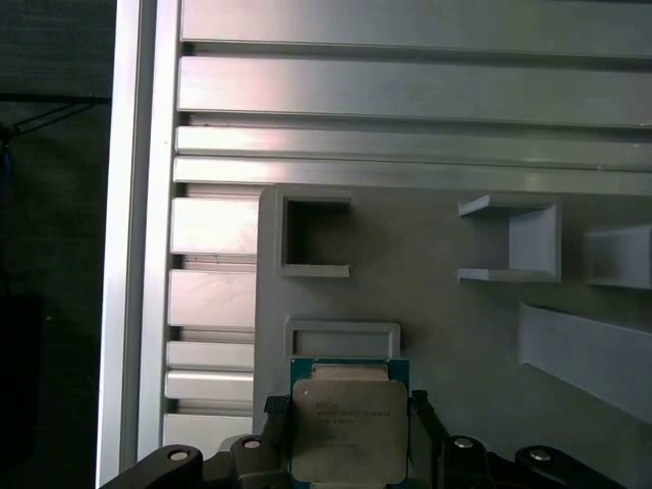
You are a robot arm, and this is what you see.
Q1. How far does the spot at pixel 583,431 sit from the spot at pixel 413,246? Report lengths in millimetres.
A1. roughly 135 mm

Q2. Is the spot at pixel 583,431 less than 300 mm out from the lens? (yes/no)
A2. yes

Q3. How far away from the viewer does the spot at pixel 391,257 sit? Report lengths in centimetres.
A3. roughly 21.6 cm

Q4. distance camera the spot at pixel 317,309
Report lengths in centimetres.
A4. roughly 21.5 cm

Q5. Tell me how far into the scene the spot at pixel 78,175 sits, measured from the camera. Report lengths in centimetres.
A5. roughly 109.0 cm

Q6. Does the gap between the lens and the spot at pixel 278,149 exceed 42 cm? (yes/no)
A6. no

